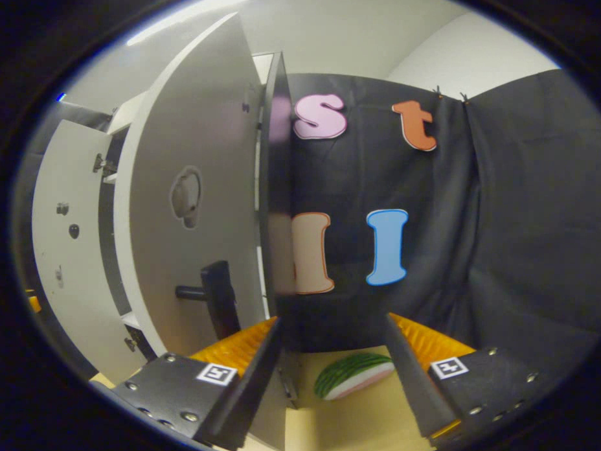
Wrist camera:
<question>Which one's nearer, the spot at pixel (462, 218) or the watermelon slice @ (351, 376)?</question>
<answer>The watermelon slice @ (351, 376)</answer>
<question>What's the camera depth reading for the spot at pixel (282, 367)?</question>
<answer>33.0cm</answer>
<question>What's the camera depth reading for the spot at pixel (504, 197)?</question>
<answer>52.2cm</answer>
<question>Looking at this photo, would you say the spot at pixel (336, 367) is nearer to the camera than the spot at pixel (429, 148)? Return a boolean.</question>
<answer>True</answer>
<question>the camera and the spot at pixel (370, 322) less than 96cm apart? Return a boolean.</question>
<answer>True</answer>
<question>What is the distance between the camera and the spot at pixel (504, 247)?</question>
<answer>51.4cm</answer>
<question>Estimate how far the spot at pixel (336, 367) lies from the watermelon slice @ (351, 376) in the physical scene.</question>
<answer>7.9cm</answer>
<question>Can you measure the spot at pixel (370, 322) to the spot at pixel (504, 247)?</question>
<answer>66.0cm</answer>
